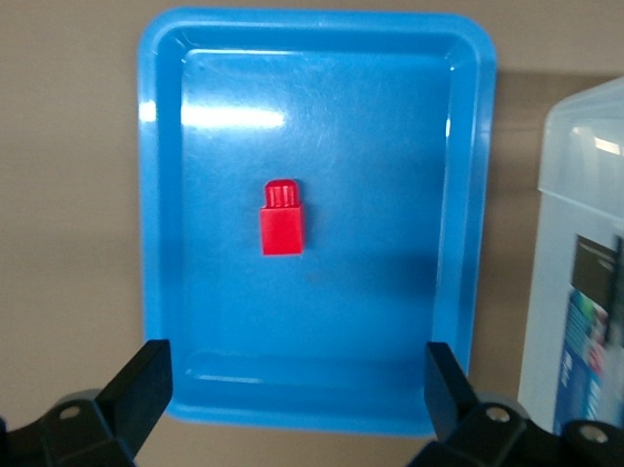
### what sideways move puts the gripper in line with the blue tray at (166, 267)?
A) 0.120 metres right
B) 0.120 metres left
B

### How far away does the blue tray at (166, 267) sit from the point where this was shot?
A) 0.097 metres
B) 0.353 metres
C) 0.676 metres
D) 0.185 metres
B

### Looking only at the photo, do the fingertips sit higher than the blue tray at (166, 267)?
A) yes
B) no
B

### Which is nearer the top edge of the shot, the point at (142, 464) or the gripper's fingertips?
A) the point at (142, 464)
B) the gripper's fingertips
B

